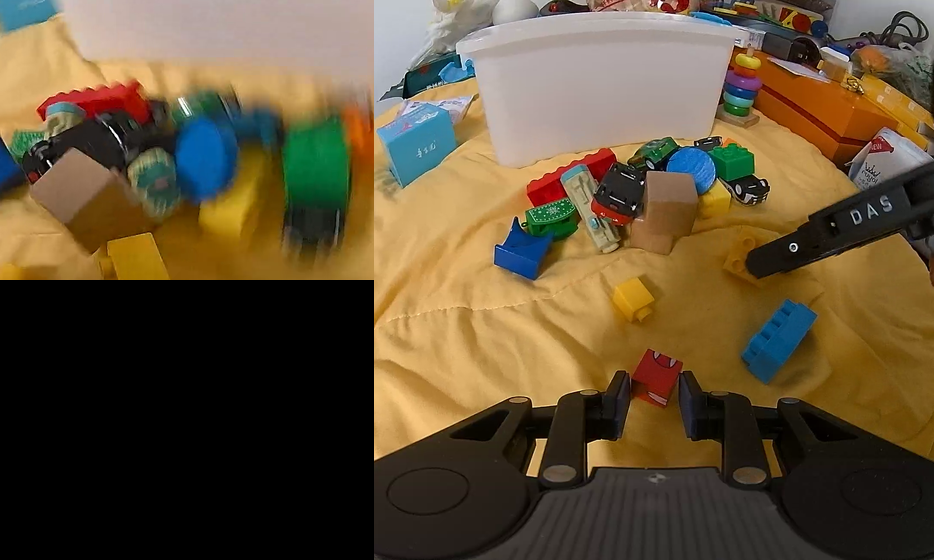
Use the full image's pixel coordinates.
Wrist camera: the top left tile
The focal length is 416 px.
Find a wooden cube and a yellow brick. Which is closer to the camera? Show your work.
Wooden cube: at (90, 199), depth ≈ 16.6 cm
Yellow brick: at (140, 271), depth ≈ 13.7 cm
Depths: 13.7 < 16.6
Answer: yellow brick
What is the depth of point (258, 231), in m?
0.200
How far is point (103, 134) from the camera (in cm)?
21.6
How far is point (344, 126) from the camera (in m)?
0.196
